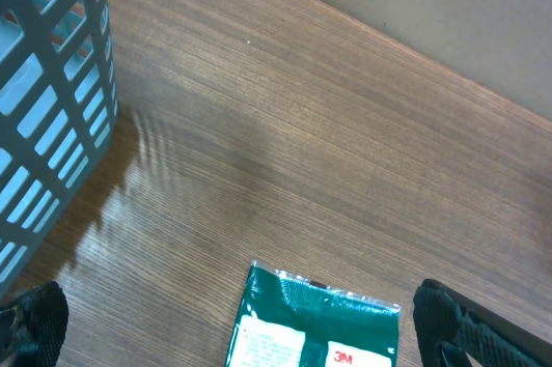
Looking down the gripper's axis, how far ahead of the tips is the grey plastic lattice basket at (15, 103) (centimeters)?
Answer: 7.3 centimeters forward.
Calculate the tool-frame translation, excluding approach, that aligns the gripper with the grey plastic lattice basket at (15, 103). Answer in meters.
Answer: The in-plane displacement from the gripper axis to the grey plastic lattice basket at (15, 103) amounts to 0.098 meters to the left and 0.039 meters up.
